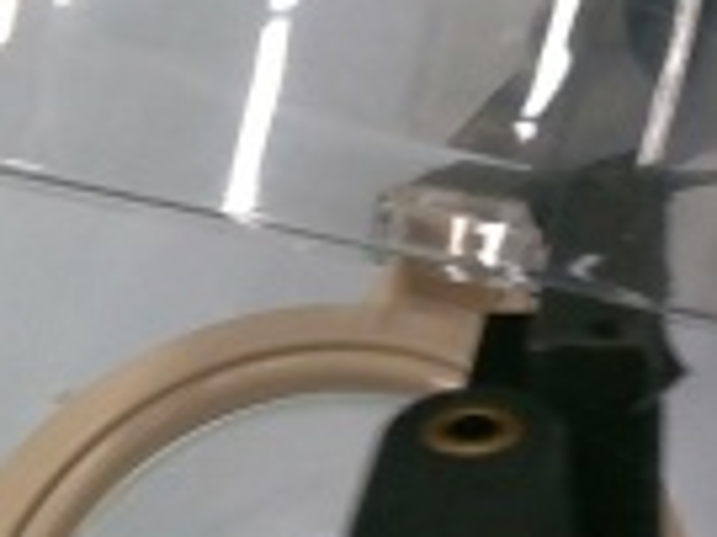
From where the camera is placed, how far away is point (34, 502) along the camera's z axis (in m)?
0.132

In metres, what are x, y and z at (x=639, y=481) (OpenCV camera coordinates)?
(0.020, 0.015, 0.079)

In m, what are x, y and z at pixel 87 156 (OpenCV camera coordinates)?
(-0.020, -0.009, 0.096)

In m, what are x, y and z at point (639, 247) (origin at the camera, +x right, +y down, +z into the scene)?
(0.020, -0.001, 0.080)

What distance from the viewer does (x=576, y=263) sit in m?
0.079

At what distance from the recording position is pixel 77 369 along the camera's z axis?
24.5 cm

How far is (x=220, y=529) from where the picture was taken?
0.225 m

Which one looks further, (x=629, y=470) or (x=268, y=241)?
(x=268, y=241)

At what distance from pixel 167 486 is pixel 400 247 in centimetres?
16.2

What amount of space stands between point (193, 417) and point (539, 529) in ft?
0.257

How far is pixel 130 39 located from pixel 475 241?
0.032 metres

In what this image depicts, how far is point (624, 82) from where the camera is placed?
7.9 cm

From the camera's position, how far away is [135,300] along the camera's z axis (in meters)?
0.254

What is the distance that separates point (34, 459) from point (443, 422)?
0.069m

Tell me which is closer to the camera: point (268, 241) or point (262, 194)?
point (262, 194)

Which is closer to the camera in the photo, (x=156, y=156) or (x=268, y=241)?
(x=156, y=156)

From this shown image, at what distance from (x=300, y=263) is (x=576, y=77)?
181 millimetres

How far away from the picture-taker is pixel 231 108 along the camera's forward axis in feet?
0.309

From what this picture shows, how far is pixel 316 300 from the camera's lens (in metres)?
0.252

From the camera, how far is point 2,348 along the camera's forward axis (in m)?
0.249

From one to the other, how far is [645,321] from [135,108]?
4.4 cm
